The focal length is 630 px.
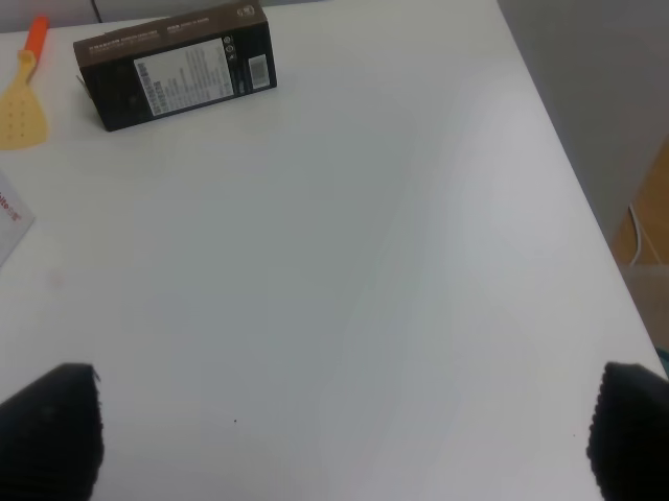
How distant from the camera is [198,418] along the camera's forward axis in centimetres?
38.8

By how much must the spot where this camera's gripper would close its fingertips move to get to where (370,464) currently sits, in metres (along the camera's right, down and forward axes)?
(0.017, 0.093, 0.248)

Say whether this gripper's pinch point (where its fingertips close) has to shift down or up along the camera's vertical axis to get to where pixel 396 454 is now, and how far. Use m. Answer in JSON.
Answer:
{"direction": "down", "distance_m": 0.088}

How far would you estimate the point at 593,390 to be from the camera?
4.32 inches

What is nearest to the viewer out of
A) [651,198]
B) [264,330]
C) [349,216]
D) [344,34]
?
[264,330]

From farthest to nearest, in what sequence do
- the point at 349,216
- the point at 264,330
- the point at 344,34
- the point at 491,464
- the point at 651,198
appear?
1. the point at 651,198
2. the point at 344,34
3. the point at 349,216
4. the point at 264,330
5. the point at 491,464

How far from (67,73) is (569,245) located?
1.514 ft

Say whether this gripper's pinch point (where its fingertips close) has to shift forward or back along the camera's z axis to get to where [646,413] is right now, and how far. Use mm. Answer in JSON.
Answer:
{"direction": "back", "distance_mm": 22}

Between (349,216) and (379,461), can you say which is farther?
(349,216)

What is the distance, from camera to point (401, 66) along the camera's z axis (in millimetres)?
587

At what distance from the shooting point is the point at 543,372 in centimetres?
39.9

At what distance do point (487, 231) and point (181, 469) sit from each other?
0.263 meters

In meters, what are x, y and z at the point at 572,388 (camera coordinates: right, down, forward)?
(0.144, 0.084, 0.392)

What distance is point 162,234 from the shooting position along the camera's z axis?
47.4 centimetres

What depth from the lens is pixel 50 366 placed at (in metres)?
0.410

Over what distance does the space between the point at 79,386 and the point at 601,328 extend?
378mm

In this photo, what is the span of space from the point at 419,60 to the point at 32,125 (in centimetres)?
34.4

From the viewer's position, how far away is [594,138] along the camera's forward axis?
961 mm

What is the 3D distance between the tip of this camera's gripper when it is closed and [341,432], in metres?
0.271

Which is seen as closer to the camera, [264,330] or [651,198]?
[264,330]

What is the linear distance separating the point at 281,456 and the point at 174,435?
0.066 metres

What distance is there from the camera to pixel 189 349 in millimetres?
416

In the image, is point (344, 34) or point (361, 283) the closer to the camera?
point (361, 283)

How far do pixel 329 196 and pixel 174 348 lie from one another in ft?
0.541

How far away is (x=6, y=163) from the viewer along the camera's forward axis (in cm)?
52.1

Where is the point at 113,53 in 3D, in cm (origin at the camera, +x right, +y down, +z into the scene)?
(-17.1, -15.2, 49.2)

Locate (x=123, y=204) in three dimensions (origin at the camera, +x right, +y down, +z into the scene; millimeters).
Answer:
(-164, -36, 492)
